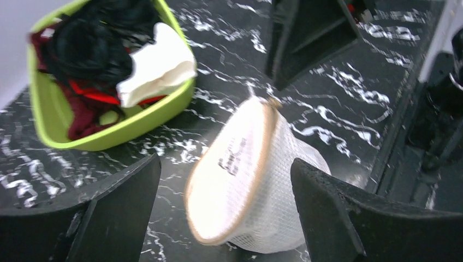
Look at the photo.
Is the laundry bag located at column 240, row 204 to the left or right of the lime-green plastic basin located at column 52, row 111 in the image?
right

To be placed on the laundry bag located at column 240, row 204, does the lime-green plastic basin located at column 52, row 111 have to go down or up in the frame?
down

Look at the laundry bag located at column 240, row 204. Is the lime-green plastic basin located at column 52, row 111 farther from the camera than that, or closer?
farther

